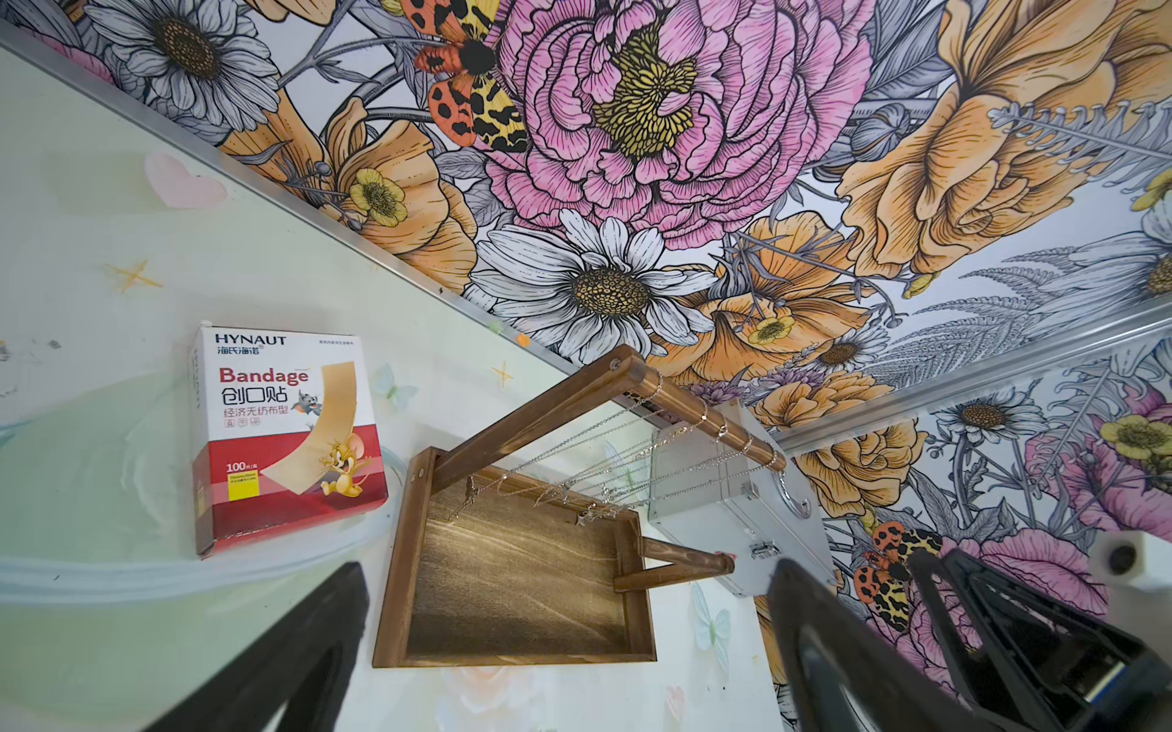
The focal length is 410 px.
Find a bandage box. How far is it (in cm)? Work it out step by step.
Pixel: (287, 466)
Edge pixels: (283, 331), (292, 529)
Span in pixels = sqrt((292 - 283)^2 + (529 - 331)^2) = 198 px
True span: about 13.3 cm
Depth = focal length * true span / span in pixels = 410 * 13.3 / 198 = 27.5 cm
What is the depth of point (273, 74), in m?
0.344
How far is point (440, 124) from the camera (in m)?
0.378
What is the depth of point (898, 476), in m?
0.726
